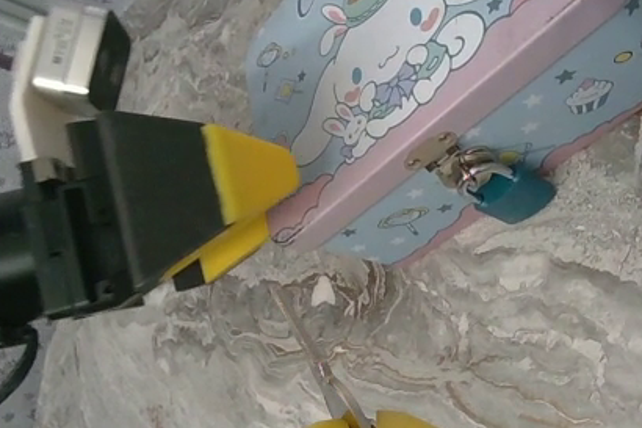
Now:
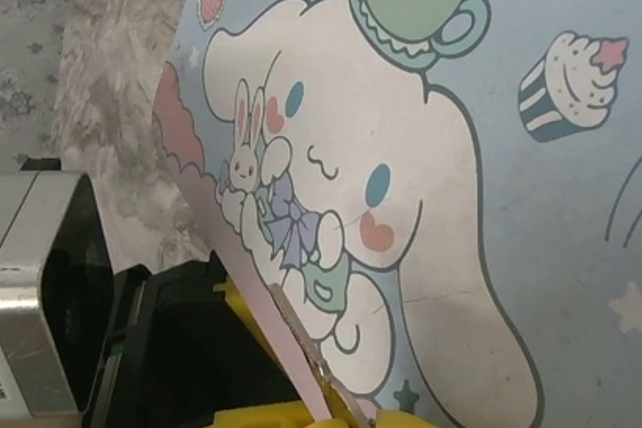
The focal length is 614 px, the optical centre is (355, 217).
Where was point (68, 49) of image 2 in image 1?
hidden
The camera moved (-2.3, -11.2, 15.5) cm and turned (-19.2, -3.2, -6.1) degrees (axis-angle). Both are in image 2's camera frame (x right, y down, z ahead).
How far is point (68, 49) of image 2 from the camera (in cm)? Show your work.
Match in image 1: hidden, so can't triangulate
Depth by eye: about 57.2 cm
